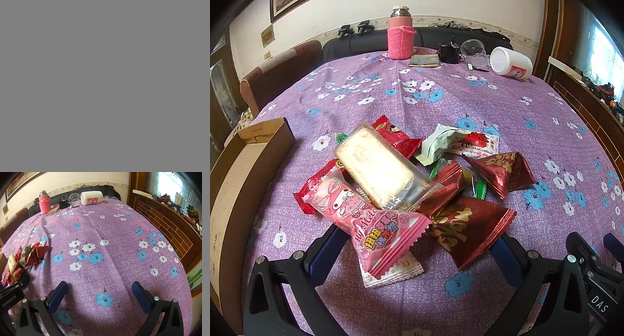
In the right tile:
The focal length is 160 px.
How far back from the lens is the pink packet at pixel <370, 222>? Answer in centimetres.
7.2 cm.
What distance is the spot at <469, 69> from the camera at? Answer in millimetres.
336 mm.
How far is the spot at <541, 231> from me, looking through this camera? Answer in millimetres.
101 mm.
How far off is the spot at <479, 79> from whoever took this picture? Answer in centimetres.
28.4 cm.
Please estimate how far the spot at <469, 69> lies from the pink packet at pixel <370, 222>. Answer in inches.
17.0 in.
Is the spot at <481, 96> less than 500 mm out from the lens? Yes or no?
Yes.
